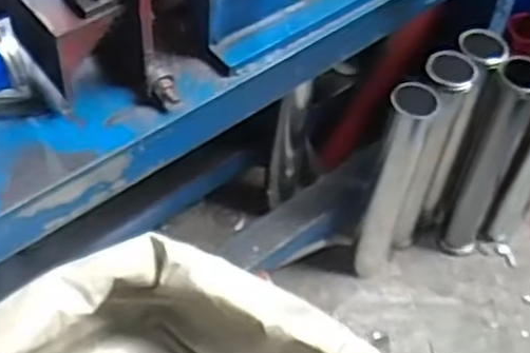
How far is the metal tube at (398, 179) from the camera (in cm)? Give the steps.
Endpoints: (417, 81), (369, 276)
Physical span ≈ 26.5 cm
Span in the image = √((417 - 369)² + (276 - 81)²) = 201 px
Focal length ≈ 750 px
Depth = focal length × physical span / span in the image = 750 × 26.5 / 201 = 98.9 cm
